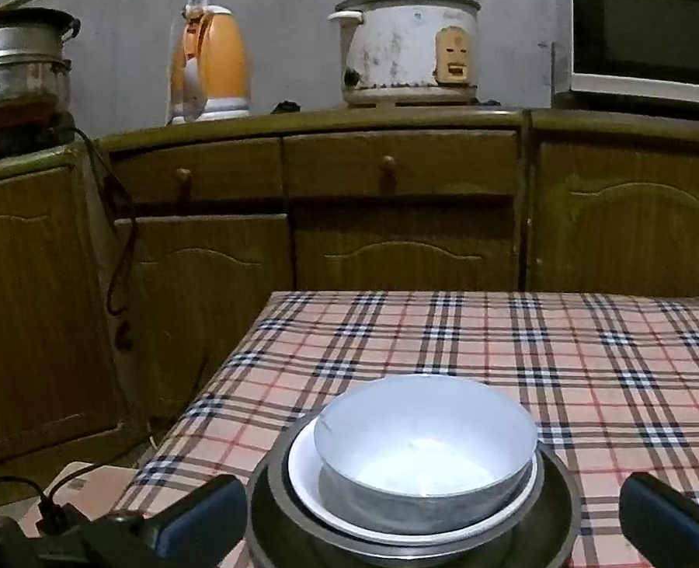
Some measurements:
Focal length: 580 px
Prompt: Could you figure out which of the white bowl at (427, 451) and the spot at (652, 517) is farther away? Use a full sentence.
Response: When the white bowl at (427, 451) and the spot at (652, 517) are compared by camera distance, the farther is the white bowl at (427, 451).

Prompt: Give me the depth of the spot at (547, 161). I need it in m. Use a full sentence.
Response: Looking through the camera, the spot at (547, 161) is about 0.815 meters away.

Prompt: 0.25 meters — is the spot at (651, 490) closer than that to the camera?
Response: Yes.

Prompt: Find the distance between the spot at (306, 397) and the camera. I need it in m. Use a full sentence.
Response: In camera coordinates, the spot at (306, 397) has a depth of 0.506 meters.

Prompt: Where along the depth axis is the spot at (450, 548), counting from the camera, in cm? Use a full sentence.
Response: Seen from the camera, the spot at (450, 548) lies at a depth of 26.2 centimeters.

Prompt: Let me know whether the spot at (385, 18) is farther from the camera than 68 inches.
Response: No.

